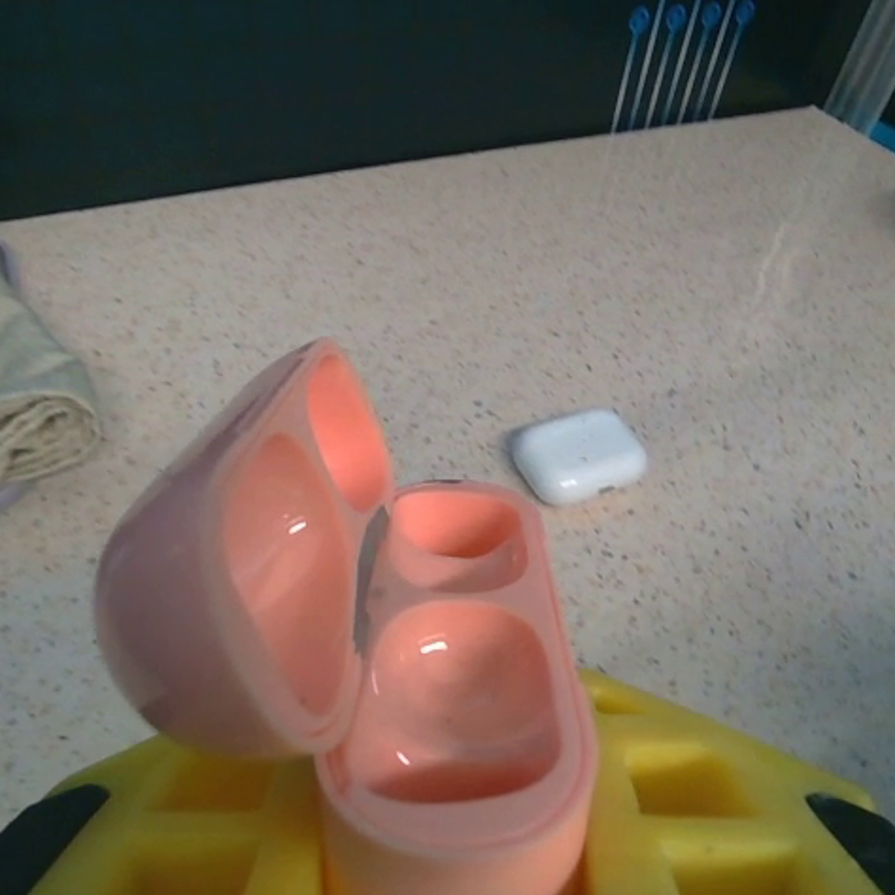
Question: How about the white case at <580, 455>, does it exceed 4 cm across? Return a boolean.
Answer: true

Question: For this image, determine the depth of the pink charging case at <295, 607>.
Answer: 6.1 cm

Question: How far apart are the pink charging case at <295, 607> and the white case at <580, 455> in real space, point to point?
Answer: 28.7 cm

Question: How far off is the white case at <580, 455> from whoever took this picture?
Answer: 33.8 cm

